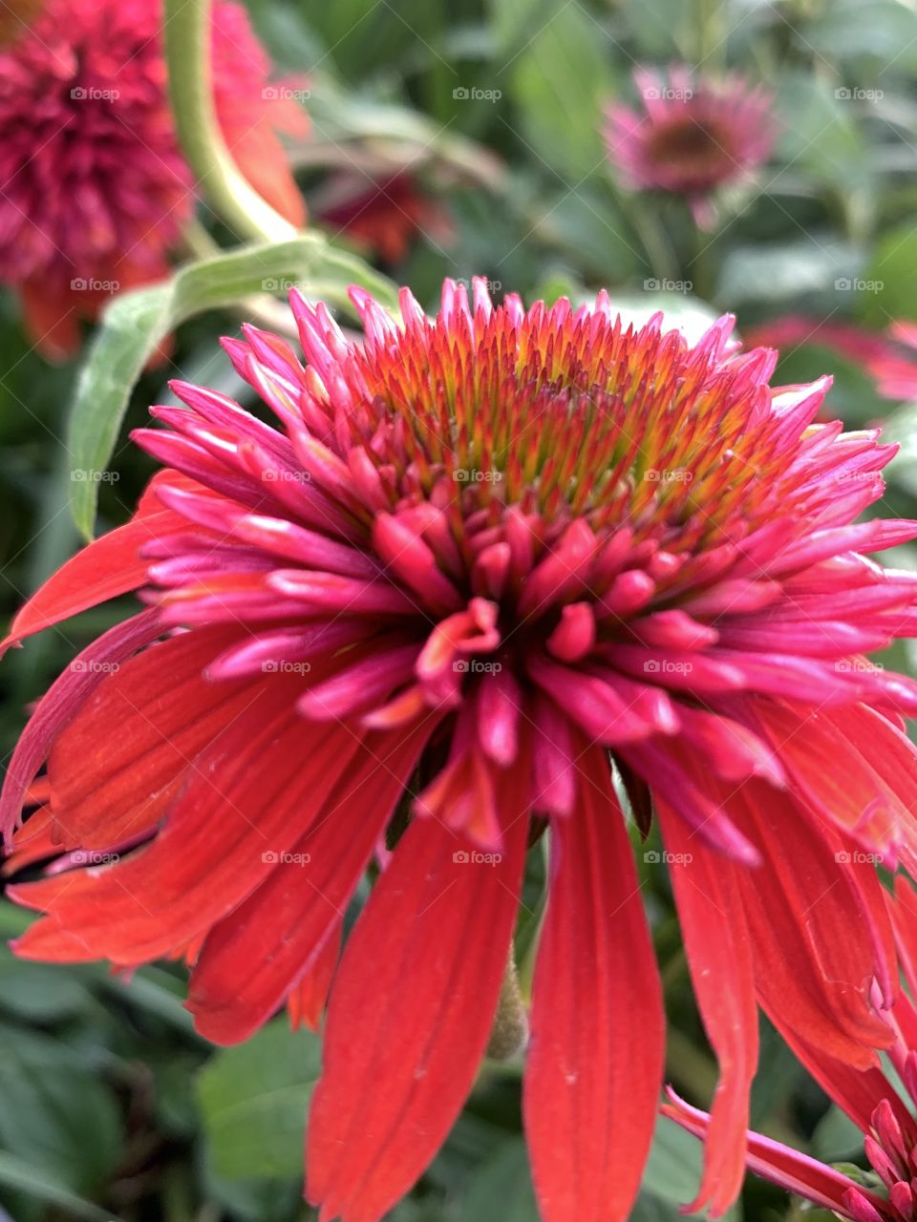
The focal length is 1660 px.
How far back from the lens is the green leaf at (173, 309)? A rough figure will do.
About 20 cm from the camera.
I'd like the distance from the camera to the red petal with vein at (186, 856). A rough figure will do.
15 cm, roughly.
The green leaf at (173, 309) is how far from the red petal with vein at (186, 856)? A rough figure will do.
Around 8 cm.
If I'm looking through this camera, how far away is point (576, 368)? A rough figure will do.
About 17 cm from the camera.
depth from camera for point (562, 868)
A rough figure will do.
The camera is 15 cm from point (562, 868).
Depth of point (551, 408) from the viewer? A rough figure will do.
Its depth is about 17 cm.
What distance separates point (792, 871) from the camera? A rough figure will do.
Depth: 15 cm.
